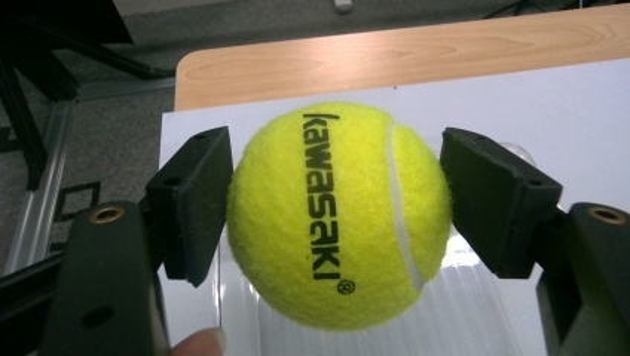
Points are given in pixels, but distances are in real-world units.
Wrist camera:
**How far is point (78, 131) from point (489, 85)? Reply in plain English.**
About 48.9 inches apart.

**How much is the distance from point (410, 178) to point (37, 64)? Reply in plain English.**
Around 53.6 inches, point to point.

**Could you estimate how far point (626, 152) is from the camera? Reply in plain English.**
Roughly 10.0 inches.

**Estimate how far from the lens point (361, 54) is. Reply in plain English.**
13.4 inches or so.

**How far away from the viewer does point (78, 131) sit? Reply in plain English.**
The camera is 42.4 inches from point (78, 131).

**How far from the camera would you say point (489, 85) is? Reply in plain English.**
Close to 11.4 inches.

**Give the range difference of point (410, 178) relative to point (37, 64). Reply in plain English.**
Depth difference is -37.5 inches.

